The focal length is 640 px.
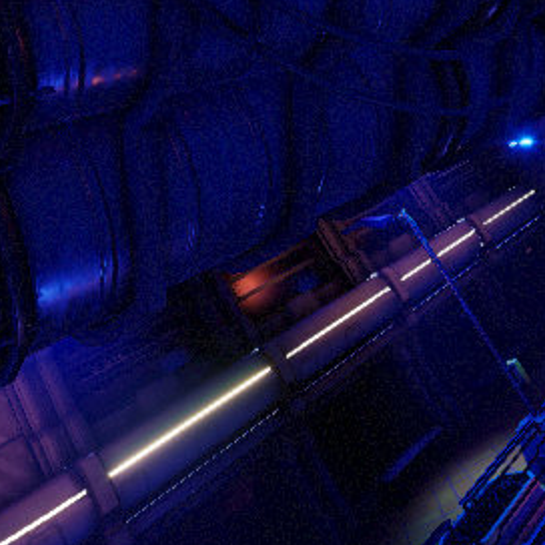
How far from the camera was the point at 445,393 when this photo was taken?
800 inches

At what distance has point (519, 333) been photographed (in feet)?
74.9

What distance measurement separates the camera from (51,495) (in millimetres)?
12534

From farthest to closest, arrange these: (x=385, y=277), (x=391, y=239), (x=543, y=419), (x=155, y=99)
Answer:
(x=391, y=239), (x=385, y=277), (x=543, y=419), (x=155, y=99)

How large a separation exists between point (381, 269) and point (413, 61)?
14115mm

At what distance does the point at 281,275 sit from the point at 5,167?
15.4 metres

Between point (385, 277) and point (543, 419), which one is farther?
point (385, 277)

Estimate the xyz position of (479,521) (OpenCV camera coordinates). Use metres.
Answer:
(3.05, 3.59, 11.16)

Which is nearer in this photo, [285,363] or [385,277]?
[285,363]

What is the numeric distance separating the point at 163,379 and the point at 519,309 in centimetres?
1437

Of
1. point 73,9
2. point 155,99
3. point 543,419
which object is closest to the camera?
point 73,9

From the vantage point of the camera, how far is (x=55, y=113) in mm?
3020

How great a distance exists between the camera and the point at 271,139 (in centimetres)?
475

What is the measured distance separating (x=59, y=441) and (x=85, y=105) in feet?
38.3

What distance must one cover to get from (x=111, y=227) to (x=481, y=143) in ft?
17.0

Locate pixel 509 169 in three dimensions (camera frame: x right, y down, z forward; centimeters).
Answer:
(921, -427, 2604)

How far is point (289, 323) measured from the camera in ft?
59.4

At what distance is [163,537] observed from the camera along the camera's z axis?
1467 cm

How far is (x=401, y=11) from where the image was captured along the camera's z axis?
15.6 feet

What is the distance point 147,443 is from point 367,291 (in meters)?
7.80

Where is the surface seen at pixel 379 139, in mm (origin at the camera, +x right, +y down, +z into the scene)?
(945, -1219, 5739)

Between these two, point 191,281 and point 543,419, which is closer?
point 543,419

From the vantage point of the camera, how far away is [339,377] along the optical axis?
1752cm
